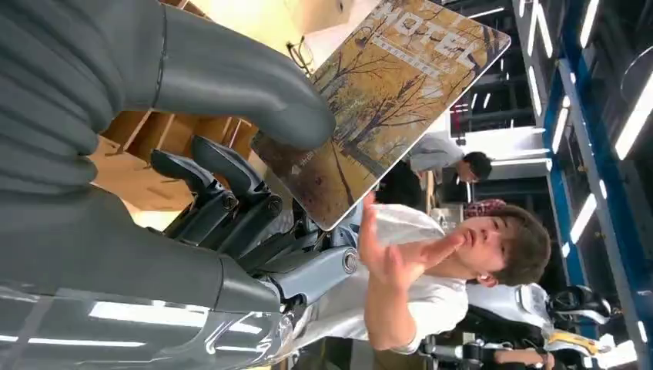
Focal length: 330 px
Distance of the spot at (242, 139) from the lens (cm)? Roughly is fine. 37
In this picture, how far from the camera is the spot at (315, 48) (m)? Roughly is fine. 0.79
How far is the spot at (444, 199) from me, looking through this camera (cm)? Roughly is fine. 292
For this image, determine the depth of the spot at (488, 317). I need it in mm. 1767
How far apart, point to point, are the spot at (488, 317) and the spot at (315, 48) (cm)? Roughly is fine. 167
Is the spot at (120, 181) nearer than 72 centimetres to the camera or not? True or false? true
